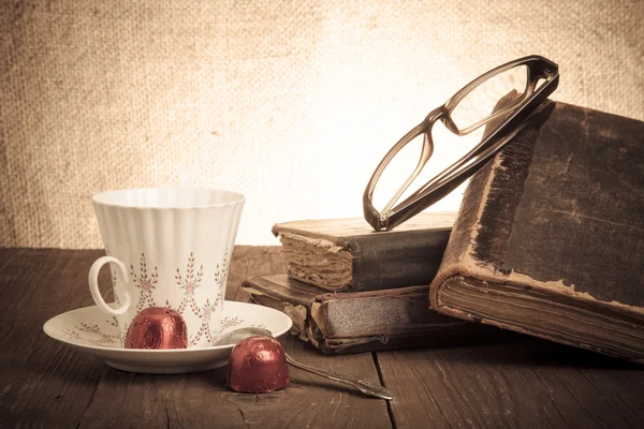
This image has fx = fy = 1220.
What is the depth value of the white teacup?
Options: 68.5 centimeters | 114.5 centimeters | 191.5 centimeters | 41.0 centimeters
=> 68.5 centimeters
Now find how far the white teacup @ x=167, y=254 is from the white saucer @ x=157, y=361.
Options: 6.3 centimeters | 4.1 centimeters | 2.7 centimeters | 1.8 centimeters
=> 6.3 centimeters
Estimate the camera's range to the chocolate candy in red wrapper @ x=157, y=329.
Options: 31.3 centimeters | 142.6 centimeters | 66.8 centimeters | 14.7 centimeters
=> 66.8 centimeters
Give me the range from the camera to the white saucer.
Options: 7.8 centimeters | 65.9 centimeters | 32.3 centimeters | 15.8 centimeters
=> 65.9 centimeters
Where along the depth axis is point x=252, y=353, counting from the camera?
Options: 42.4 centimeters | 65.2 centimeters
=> 65.2 centimeters
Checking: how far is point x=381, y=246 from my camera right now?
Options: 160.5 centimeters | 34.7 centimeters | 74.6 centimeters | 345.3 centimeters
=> 74.6 centimeters
